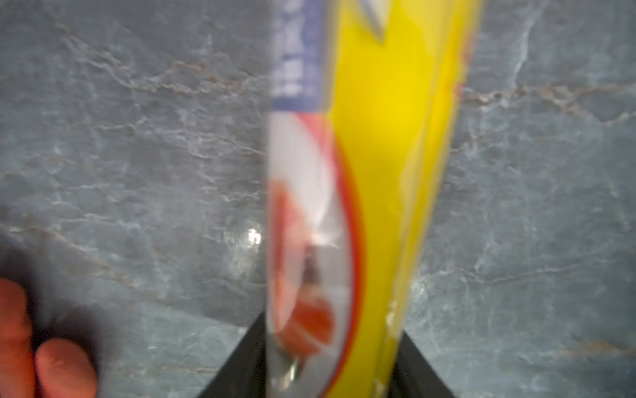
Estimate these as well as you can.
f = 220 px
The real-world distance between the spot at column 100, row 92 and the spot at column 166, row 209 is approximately 3.9cm.
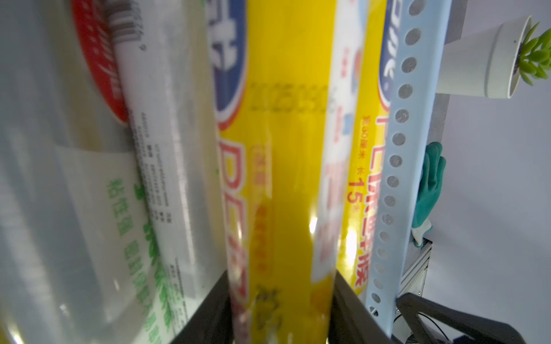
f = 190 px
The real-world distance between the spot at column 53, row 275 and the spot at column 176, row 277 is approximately 4.0cm.
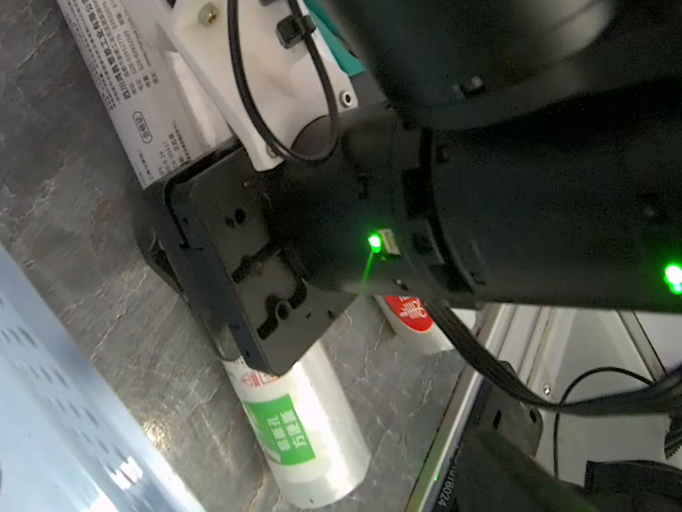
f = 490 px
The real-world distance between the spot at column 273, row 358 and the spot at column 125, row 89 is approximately 11.6cm.
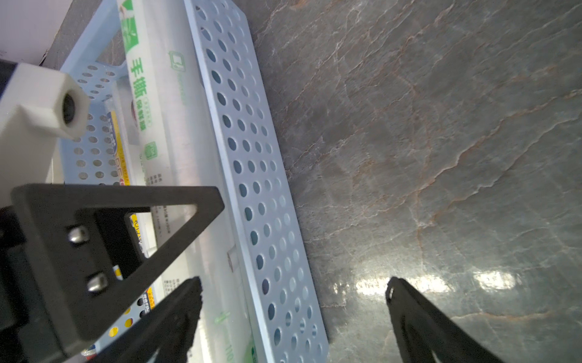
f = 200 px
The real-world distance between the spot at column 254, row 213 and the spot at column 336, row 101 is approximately 10.7cm.
